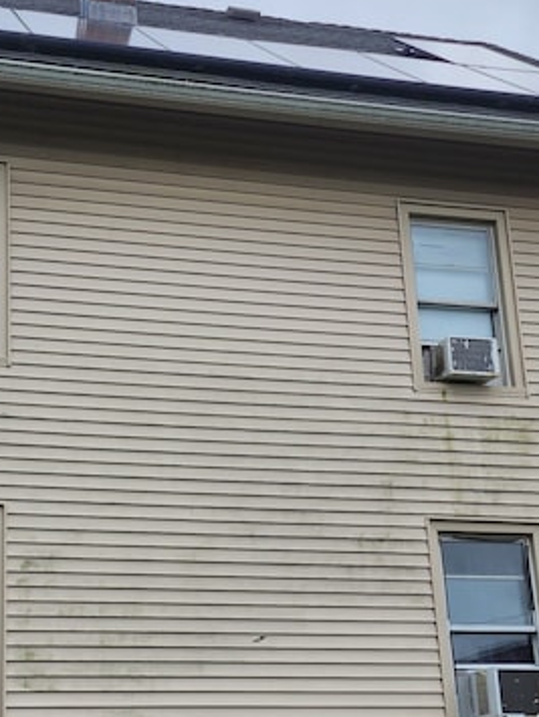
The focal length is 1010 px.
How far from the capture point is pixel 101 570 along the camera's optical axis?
6836 mm

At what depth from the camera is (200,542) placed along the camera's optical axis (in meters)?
7.18

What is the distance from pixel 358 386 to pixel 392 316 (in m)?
0.71

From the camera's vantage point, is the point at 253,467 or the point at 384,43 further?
the point at 384,43

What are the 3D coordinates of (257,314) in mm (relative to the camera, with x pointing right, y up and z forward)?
(-114, 324, 8056)

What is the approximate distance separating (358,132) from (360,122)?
12.9 inches

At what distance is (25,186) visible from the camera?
7.76 meters

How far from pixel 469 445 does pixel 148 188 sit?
3203 mm

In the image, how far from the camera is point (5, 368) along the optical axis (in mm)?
7163

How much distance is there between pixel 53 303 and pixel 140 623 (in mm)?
2441

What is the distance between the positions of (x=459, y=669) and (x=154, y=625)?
2351 millimetres

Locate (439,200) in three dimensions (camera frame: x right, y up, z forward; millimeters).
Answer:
(1366, 1261, 9012)

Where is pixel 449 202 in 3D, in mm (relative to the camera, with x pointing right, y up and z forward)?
(1453, 1247, 9046)

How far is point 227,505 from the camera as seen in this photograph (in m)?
7.36

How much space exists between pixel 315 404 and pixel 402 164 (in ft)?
7.60

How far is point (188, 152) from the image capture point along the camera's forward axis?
328 inches

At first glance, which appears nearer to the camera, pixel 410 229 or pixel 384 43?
pixel 410 229

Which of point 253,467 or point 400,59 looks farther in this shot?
point 400,59

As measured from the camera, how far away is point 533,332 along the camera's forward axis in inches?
348

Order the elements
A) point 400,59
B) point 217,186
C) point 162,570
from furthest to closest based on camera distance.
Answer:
point 400,59 → point 217,186 → point 162,570

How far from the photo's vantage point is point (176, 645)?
269 inches

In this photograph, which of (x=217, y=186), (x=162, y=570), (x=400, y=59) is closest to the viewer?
(x=162, y=570)

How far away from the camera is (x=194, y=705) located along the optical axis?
6.70 m
